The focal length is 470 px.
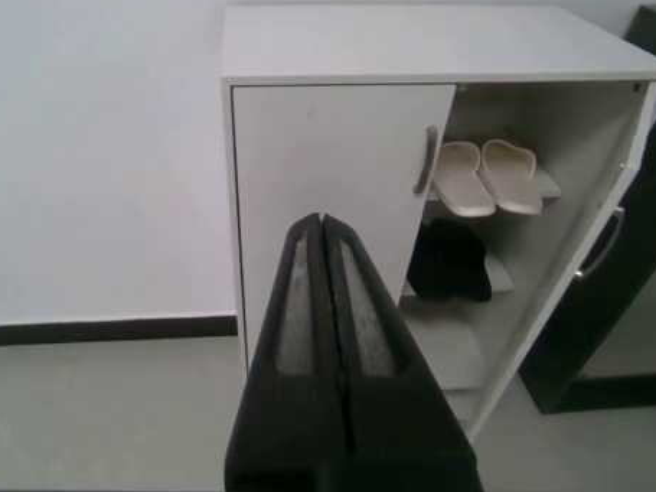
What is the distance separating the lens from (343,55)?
2.031 feet

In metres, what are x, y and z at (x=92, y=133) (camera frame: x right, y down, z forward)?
(-0.465, -0.223, 0.897)

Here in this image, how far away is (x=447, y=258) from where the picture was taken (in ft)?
3.412

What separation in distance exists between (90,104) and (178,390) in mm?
735

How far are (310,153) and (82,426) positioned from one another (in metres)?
0.942

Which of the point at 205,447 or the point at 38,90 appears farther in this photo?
the point at 205,447

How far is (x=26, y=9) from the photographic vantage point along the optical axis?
74.2cm

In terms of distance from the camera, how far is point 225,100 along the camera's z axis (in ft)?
1.749

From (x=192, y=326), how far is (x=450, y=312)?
0.700 m

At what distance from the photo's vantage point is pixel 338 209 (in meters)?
0.707

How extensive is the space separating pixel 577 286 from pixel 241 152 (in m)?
0.849

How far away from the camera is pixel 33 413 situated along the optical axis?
1115 mm

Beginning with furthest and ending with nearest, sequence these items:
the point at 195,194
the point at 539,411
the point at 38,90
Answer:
the point at 539,411
the point at 195,194
the point at 38,90

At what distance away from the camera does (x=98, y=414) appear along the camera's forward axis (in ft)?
3.717

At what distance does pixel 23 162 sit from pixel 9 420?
2.158 ft

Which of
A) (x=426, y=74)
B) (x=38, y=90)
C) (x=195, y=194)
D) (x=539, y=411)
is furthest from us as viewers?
(x=539, y=411)

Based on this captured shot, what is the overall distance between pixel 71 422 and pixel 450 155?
107.1 centimetres

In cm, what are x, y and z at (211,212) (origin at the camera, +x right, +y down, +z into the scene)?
(-26.8, -7.6, 106.3)

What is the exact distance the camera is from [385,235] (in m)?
0.760

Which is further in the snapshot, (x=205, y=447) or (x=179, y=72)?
(x=205, y=447)

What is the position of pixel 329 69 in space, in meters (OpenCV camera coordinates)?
(0.000, -0.213, 0.576)

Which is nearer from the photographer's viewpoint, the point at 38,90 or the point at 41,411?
the point at 38,90

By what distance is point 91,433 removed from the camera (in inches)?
43.30
